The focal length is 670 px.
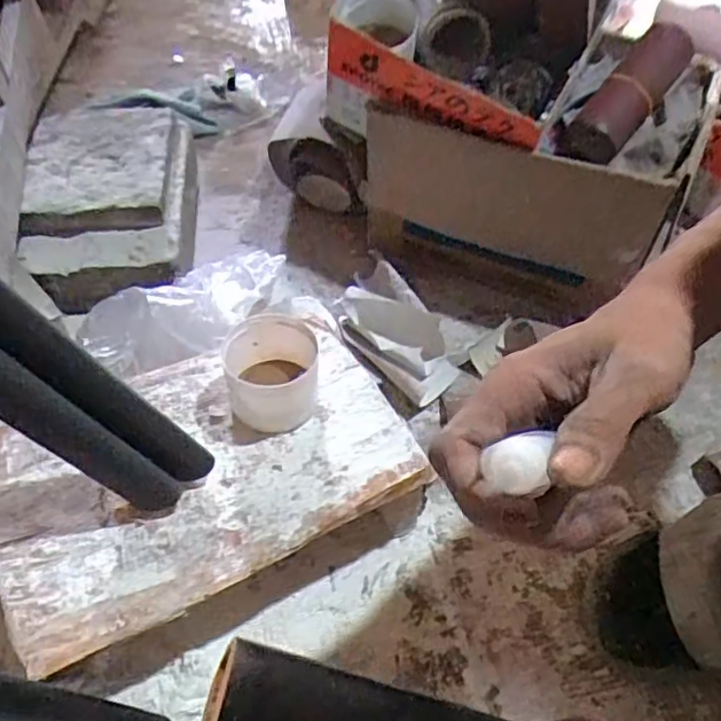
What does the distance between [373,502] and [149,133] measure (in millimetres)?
474

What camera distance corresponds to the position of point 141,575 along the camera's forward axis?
15.73 inches

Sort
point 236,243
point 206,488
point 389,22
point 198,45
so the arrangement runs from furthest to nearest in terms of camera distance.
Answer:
point 198,45 → point 236,243 → point 389,22 → point 206,488

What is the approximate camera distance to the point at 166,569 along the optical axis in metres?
0.403

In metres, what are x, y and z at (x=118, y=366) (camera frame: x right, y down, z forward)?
(-0.198, 0.005, 0.550)

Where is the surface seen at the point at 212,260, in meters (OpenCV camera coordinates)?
(-0.148, -0.099, 0.677)

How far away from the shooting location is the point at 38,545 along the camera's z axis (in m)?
0.410

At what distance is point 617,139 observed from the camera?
61.9 centimetres

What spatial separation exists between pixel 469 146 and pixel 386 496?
319 mm

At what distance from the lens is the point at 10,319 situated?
1.073 feet

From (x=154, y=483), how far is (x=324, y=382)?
14.7 centimetres

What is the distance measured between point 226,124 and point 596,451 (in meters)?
0.786

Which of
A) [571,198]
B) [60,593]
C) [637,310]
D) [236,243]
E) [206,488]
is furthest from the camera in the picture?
[236,243]

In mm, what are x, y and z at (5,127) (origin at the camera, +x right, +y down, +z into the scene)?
(-328, -214, 632)

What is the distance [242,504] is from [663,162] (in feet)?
1.539

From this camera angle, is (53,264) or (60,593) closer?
(60,593)

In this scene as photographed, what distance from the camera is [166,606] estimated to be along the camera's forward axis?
1.279 ft

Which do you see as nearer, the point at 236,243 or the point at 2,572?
the point at 2,572

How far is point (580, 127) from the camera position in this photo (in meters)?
0.608

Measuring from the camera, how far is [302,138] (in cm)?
74.0

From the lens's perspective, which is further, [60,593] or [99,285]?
[99,285]

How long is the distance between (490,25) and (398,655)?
552 mm

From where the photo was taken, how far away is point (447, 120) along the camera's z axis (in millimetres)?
583
